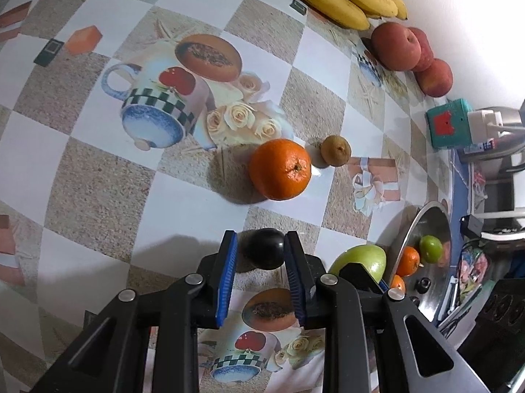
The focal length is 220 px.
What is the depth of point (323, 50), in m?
0.194
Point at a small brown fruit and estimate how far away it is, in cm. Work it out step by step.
Position in the image: (336, 152)
Opposite edges: (324, 140), (347, 162)
Apparent span = sqrt((347 - 324)^2 + (162 - 140)^2) = 32 px
Actual span ≈ 2.5 cm
Depth = focal length * actual span / apparent span = 220 * 2.5 / 32 = 17.2 cm
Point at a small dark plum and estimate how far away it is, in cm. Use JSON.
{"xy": [263, 246], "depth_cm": 13.3}
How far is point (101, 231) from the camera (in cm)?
11.0
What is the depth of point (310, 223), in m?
0.173
